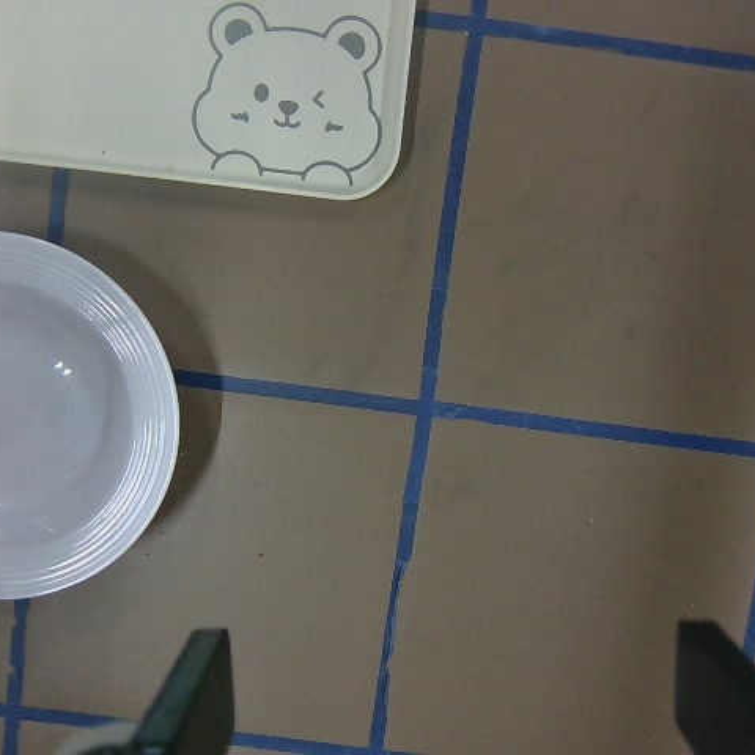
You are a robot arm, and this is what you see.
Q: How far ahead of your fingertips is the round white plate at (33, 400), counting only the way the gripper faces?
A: 0.305 m in the pointing direction.
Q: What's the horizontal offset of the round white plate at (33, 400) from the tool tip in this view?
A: It's 0.242 m left.
